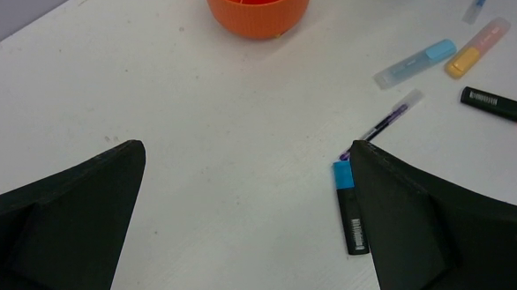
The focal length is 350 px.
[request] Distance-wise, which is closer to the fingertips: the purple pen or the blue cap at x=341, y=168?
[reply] The blue cap
